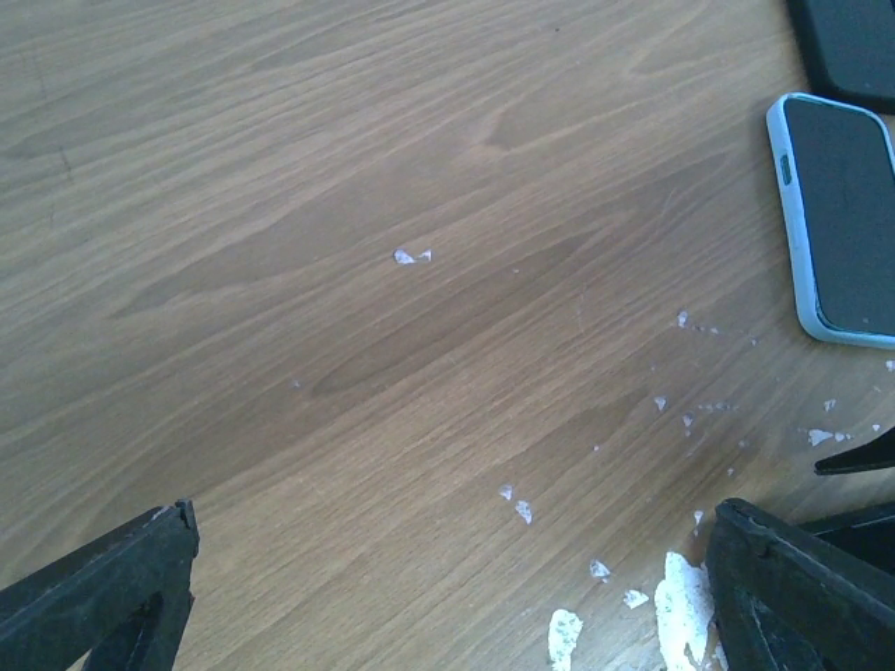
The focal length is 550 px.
Image vertical correction to aim the jaws at the black phone case @ (846, 35) - up
the light blue case @ (813, 320) left-right relation to gripper - right
the black phone case @ (846, 35) left-right relation to gripper - right
